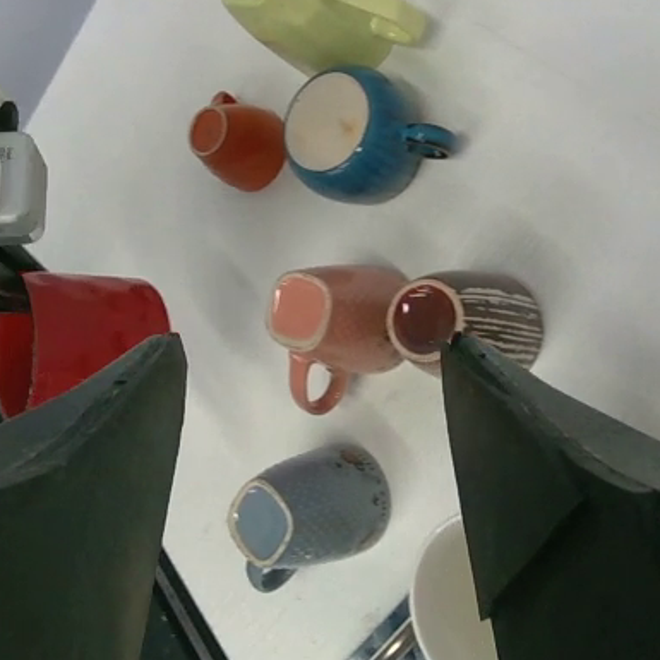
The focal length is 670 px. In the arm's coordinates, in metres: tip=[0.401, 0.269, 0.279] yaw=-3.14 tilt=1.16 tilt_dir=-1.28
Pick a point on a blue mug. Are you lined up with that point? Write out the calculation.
Blue mug: pixel (357, 146)
Spot straight below the gripper: (583, 378)
Gap right in the picture: about -0.105 m
Gap up in the picture: about 0.135 m
Picture right, in the arm's axes = (cos(yaw), sin(yaw)) = (cos(-3.14), sin(-3.14)) = (-1.000, -0.002)
Picture up, in the arm's axes = (-sin(yaw), cos(yaw)) = (0.002, -1.000)
Move = gap right * picture right + gap up * picture up = -0.105 * (-1.000, -0.002) + 0.135 * (0.002, -1.000) = (0.105, -0.135) m
Target = tip + move = (0.401, 0.269) + (0.105, -0.135) = (0.506, 0.134) m
Distance to move = sqrt(0.105^2 + (-0.135)^2) = 0.171 m
Lined up (within 0.02 m)? 0.171 >= 0.02, so no
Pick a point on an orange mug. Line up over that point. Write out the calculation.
Orange mug: pixel (235, 138)
Spot straight below the gripper: (583, 378)
Gap right in the picture: about -0.214 m
Gap up in the picture: about 0.171 m
Picture right, in the arm's axes = (cos(yaw), sin(yaw)) = (cos(-3.14), sin(-3.14)) = (-1.000, -0.002)
Picture up, in the arm's axes = (-sin(yaw), cos(yaw)) = (0.002, -1.000)
Move = gap right * picture right + gap up * picture up = -0.214 * (-1.000, -0.002) + 0.171 * (0.002, -1.000) = (0.214, -0.171) m
Target = tip + move = (0.401, 0.269) + (0.214, -0.171) = (0.615, 0.098) m
Distance to move = sqrt(0.214^2 + (-0.171)^2) = 0.274 m
Lined up before moving (within 0.02 m)? 0.274 >= 0.02, so no
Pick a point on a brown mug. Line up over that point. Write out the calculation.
Brown mug: pixel (491, 306)
Spot straight below the gripper: (583, 378)
Gap right in the picture: about -0.028 m
Gap up in the picture: about 0.035 m
Picture right, in the arm's axes = (cos(yaw), sin(yaw)) = (cos(-3.14), sin(-3.14)) = (-1.000, -0.002)
Picture up, in the arm's axes = (-sin(yaw), cos(yaw)) = (0.002, -1.000)
Move = gap right * picture right + gap up * picture up = -0.028 * (-1.000, -0.002) + 0.035 * (0.002, -1.000) = (0.028, -0.035) m
Target = tip + move = (0.401, 0.269) + (0.028, -0.035) = (0.429, 0.234) m
Distance to move = sqrt(0.028^2 + (-0.035)^2) = 0.045 m
Lined up before moving (within 0.02 m)? 0.045 >= 0.02, so no
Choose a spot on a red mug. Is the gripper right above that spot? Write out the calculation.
Red mug: pixel (86, 321)
Spot straight below the gripper: (583, 378)
Gap right in the picture: about -0.226 m
Gap up in the picture: about 0.031 m
Picture right, in the arm's axes = (cos(yaw), sin(yaw)) = (cos(-3.14), sin(-3.14)) = (-1.000, -0.002)
Picture up, in the arm's axes = (-sin(yaw), cos(yaw)) = (0.002, -1.000)
Move = gap right * picture right + gap up * picture up = -0.226 * (-1.000, -0.002) + 0.031 * (0.002, -1.000) = (0.226, -0.031) m
Target = tip + move = (0.401, 0.269) + (0.226, -0.031) = (0.627, 0.238) m
Distance to move = sqrt(0.226^2 + (-0.031)^2) = 0.228 m
Lined up (within 0.02 m)? 0.228 >= 0.02, so no
